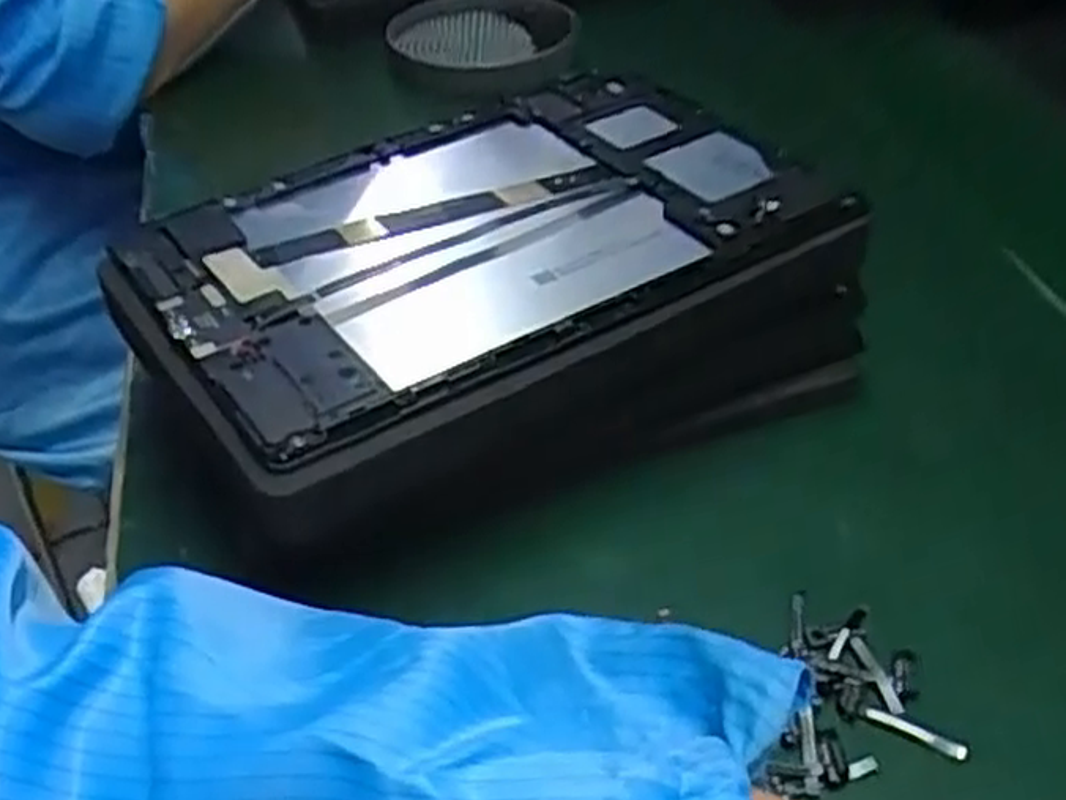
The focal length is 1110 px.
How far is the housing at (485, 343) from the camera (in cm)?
42.0
